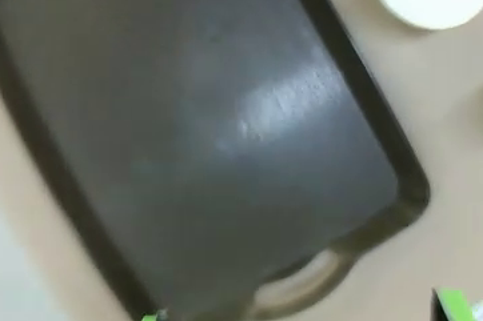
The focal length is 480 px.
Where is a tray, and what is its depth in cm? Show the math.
Pixel: (214, 136)
Edge pixels: (45, 179), (336, 17)
Span in the image = √((336 − 45)² + (179 − 17)²) = 333 px
Real span ≈ 29.0 cm
Distance = focal length × real span / span in the image = 480 × 29.0 / 333 = 41.8 cm
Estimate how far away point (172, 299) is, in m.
0.415
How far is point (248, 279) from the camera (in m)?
0.420
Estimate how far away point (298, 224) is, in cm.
41.9
